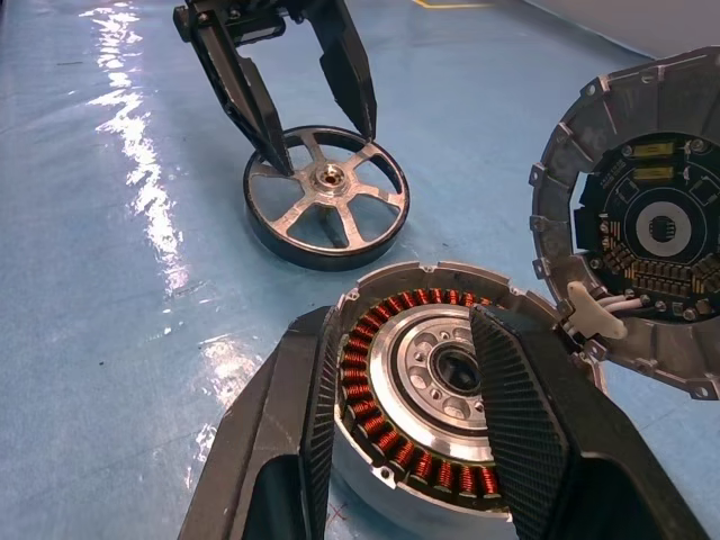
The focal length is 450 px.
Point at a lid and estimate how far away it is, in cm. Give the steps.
Position in the image: (633, 286)
Edge pixels: (624, 70), (624, 366)
Size in pixels = 366 − 70 = 296 px
Actual size ≈ 9.0 cm
Distance = focal length × actual size / size in pixels = 450 × 9.0 / 296 = 13.7 cm
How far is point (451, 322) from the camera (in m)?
0.16
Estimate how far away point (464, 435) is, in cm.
13.3
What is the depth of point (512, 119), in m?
0.37
